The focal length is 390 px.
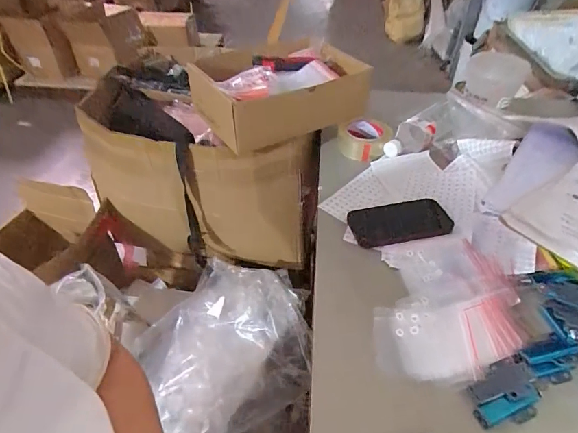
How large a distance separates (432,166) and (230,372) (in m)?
0.592

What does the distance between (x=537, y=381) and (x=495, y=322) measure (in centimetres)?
7.8

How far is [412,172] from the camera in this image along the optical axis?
0.774m

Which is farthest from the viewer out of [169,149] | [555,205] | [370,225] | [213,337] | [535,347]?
[213,337]

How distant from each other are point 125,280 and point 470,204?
95.3 centimetres

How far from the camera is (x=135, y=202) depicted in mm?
943

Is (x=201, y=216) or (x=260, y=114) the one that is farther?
(x=201, y=216)

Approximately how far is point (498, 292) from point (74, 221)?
3.374ft

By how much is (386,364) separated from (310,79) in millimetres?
502

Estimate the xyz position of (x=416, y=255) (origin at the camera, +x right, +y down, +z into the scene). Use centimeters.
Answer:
(19.7, 6.0, 60.3)

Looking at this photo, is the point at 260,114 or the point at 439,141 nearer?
the point at 260,114

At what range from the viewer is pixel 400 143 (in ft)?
2.612

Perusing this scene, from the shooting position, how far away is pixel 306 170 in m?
0.831

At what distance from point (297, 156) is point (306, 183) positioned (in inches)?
3.02

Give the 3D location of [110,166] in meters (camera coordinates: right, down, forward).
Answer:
(-0.404, -0.112, 0.880)

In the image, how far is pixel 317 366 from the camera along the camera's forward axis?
490mm

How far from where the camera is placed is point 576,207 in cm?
53.0

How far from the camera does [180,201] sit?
0.886 meters

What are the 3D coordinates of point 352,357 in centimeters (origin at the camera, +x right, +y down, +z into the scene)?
(8.0, 18.0, 49.4)

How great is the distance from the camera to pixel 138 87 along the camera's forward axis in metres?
1.024

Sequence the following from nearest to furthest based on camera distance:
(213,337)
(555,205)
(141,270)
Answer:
(555,205) → (213,337) → (141,270)

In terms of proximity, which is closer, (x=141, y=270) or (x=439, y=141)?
(x=439, y=141)

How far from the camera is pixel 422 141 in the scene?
79.5 cm
